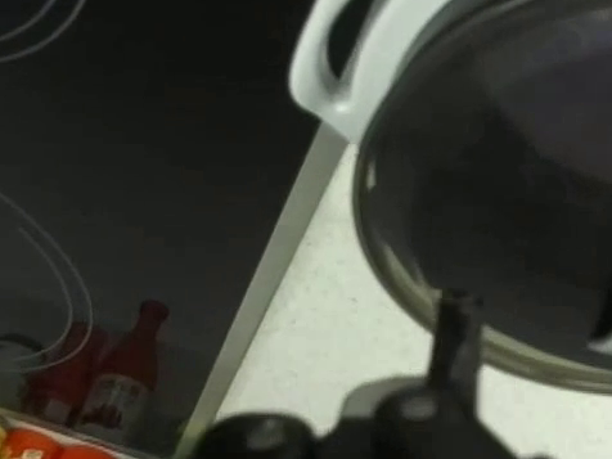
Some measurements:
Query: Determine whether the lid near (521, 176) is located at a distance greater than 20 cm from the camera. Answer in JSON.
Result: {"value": false}
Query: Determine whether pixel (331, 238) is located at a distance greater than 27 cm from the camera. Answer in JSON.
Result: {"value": true}
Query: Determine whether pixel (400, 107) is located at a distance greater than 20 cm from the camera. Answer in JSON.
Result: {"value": false}
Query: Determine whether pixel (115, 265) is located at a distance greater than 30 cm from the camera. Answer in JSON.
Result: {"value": true}
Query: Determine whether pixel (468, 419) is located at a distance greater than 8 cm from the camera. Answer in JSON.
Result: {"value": true}
